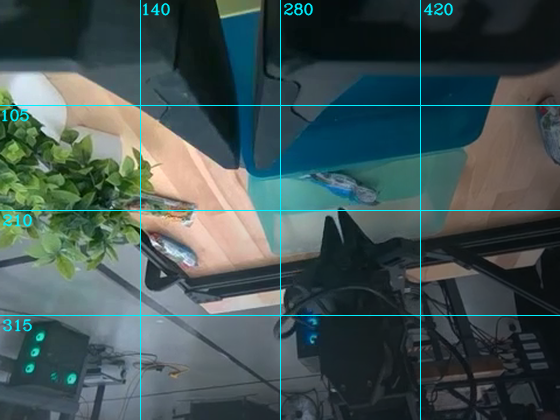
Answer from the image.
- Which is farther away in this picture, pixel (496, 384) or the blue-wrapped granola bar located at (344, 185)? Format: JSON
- {"value": "pixel (496, 384)"}
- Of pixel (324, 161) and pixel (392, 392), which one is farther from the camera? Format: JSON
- {"value": "pixel (324, 161)"}
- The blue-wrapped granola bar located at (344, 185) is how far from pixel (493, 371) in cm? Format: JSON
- {"value_cm": 162.2}
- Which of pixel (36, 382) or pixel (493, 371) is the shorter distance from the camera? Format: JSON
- {"value": "pixel (493, 371)"}
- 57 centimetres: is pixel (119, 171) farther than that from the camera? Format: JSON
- {"value": false}
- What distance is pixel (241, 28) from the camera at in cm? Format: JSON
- {"value_cm": 35.8}
